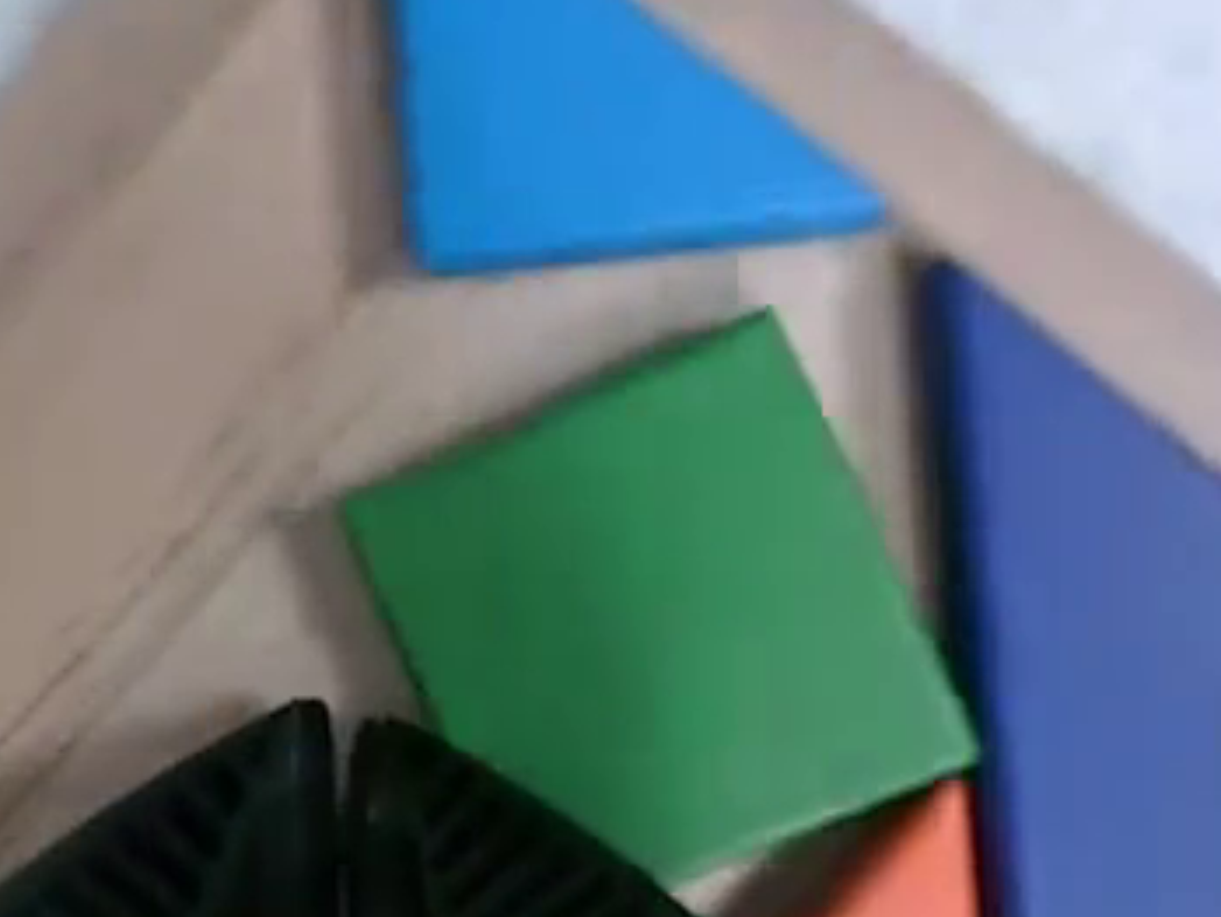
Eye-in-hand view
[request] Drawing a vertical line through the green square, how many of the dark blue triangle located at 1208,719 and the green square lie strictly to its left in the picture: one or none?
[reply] none
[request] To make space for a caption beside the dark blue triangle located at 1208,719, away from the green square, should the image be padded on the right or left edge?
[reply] right
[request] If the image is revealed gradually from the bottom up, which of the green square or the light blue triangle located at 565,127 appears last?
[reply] the light blue triangle
